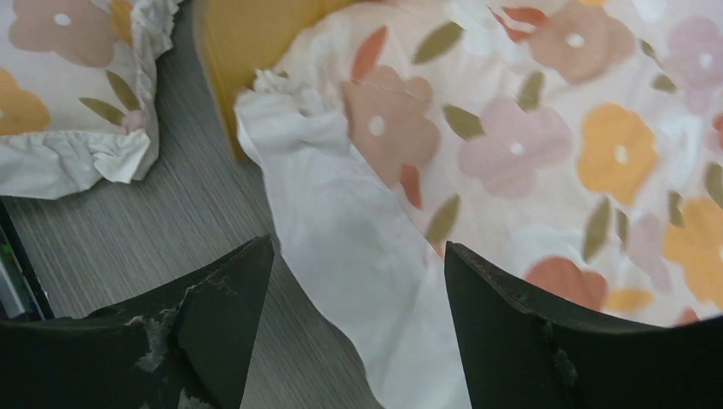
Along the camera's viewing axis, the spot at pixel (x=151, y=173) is 0.316 m out.
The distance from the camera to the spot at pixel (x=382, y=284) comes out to 0.223 m.
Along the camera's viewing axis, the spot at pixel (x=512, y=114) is 0.213 m out.
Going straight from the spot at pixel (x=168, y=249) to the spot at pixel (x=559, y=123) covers 0.297 m.
